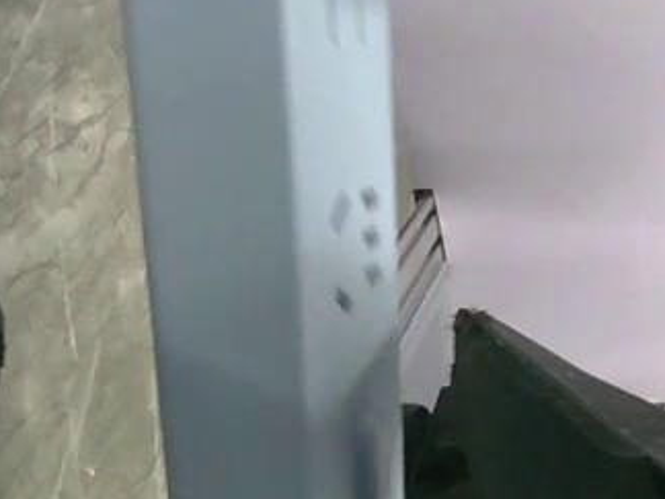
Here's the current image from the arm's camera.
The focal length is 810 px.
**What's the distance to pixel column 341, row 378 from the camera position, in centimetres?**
11.6 cm

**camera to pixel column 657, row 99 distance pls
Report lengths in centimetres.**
61.4 cm

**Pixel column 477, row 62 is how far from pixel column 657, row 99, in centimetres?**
13.5 cm

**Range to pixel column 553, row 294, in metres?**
0.733 m

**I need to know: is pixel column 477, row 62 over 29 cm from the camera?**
Yes

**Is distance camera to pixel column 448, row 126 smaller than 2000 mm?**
Yes

